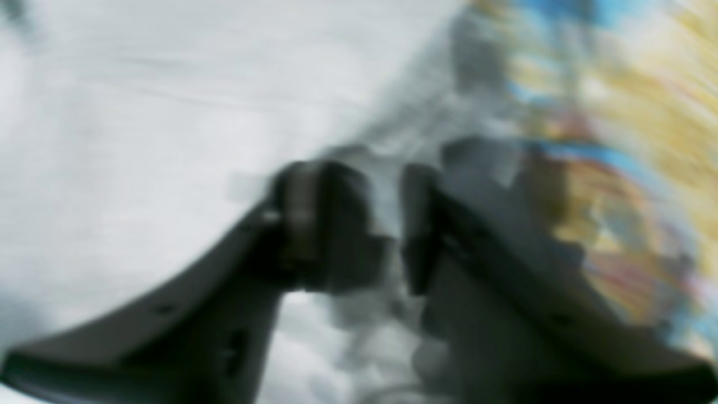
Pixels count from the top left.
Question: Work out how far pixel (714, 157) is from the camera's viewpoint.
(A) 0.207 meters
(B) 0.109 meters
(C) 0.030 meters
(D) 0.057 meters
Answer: B

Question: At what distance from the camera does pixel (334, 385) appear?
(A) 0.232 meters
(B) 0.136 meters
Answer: B

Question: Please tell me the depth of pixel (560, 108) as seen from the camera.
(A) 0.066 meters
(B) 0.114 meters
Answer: B

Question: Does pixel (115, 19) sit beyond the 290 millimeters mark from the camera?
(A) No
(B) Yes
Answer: A

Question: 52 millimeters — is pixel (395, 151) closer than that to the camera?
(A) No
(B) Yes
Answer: A

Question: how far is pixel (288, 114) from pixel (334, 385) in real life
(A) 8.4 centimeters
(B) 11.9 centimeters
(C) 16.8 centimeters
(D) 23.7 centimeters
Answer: B

